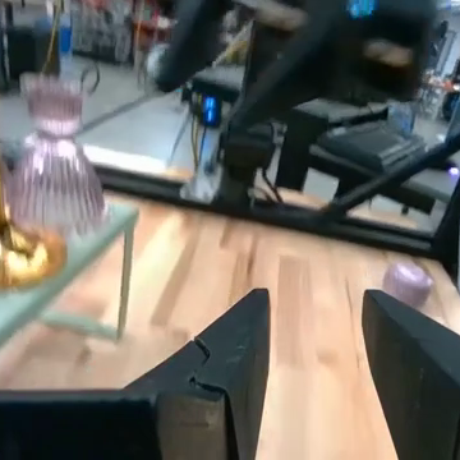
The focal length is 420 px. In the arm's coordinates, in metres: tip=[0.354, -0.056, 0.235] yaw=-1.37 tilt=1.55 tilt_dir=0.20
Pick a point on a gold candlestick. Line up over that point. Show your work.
Gold candlestick: at (0, 257)
Going straight down, the gripper lands: below the picture
Error right in the picture ≈ -0.152 m
Error up in the picture ≈ 0.110 m
Picture right, in the arm's axes = (cos(yaw), sin(yaw)) = (cos(-1.37), sin(-1.37)) = (0.199, -0.980)
Picture up, in the arm's axes = (-sin(yaw), cos(yaw)) = (0.980, 0.199)
Move = error right · picture right + error up · picture up = -0.152 · (0.199, -0.980) + 0.110 · (0.980, 0.199) = (0.078, 0.171) m
New position = tip + move = (0.354, -0.056) + (0.078, 0.171) = (0.432, 0.115) m
Distance to move = √(0.078² + 0.171²) = 0.188 m
Lined up to begin with (within 0.02 m)? 0.188 ≥ 0.02, so no
